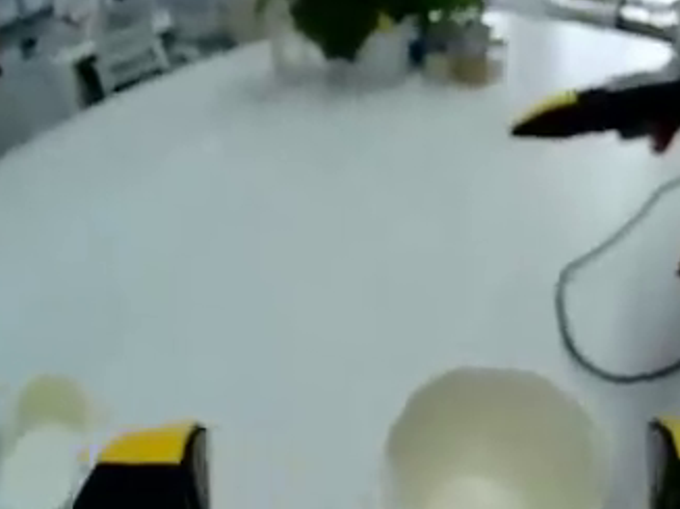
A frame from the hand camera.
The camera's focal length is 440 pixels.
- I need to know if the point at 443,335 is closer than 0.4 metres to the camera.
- yes
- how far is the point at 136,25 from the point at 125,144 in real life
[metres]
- 2.368 metres
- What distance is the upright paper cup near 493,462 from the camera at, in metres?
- 0.128 metres
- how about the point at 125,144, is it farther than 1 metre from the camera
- no
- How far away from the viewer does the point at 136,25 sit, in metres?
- 2.391 metres
